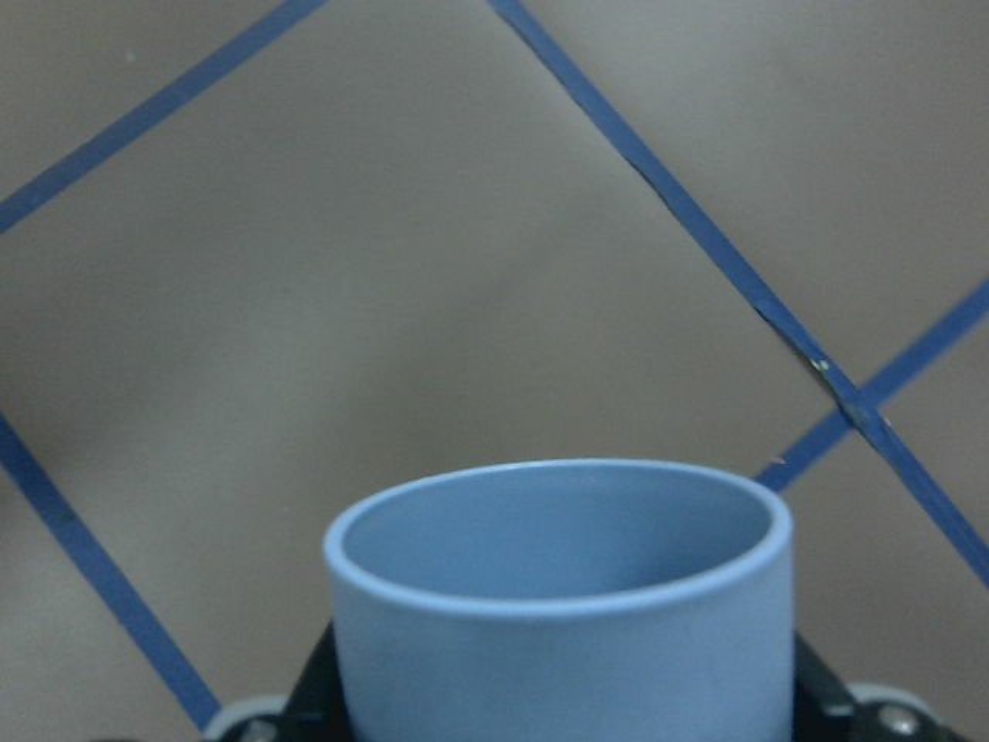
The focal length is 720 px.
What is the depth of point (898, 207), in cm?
27.0
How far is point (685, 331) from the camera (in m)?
0.260
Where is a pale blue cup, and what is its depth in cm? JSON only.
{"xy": [665, 549], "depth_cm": 15.9}
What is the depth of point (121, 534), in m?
0.239
